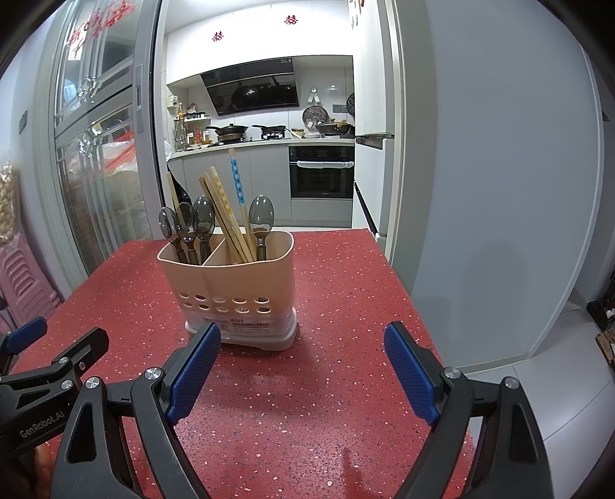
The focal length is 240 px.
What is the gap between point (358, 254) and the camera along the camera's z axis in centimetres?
49.4

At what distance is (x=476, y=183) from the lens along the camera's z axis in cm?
38.7

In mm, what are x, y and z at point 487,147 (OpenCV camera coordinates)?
(397, -245, 342)

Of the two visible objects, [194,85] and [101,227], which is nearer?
[101,227]

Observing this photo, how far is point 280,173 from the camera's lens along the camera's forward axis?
1873 millimetres

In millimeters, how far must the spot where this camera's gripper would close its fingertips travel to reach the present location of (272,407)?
148

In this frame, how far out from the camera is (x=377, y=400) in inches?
8.41

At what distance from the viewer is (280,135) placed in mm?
1931

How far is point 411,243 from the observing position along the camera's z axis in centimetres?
48.3

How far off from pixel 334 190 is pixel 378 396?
1.840m

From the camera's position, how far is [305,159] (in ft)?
5.880

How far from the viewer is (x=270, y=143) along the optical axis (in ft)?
5.751

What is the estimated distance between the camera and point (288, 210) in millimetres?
2035

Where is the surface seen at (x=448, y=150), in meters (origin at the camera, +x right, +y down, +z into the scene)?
(0.296, -0.225, 0.367)

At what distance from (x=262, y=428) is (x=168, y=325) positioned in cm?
22.2

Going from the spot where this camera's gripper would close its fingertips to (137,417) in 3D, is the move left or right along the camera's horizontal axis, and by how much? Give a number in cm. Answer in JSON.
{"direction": "left", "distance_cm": 4.9}

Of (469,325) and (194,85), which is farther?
(194,85)

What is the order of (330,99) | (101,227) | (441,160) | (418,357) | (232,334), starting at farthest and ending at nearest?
(330,99) > (101,227) > (441,160) > (232,334) > (418,357)

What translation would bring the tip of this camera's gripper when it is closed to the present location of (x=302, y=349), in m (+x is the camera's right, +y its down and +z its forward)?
(0.000, 0.074, 0.156)

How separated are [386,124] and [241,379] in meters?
0.606

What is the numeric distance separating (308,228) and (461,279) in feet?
5.324

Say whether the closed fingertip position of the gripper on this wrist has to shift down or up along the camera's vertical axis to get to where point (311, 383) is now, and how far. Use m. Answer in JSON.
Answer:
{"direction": "down", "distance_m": 0.099}

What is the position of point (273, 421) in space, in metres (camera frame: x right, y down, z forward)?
(-0.028, 0.161, 0.200)

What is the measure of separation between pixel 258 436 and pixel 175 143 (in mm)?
2637

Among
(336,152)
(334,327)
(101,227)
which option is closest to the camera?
(334,327)

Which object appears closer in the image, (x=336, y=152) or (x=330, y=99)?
(x=336, y=152)

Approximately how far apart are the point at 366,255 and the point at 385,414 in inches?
13.65
